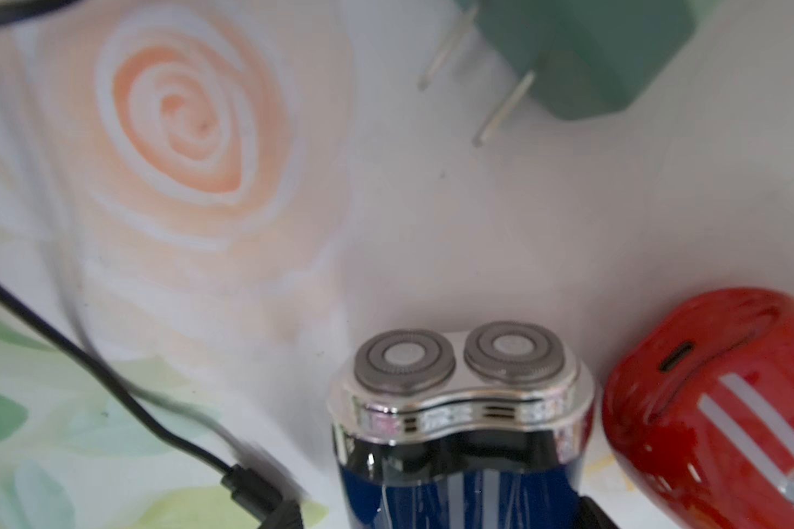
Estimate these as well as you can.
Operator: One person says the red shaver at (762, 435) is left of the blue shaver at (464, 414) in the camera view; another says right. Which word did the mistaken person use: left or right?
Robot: left
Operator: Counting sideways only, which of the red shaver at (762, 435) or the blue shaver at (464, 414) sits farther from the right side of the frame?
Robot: the blue shaver
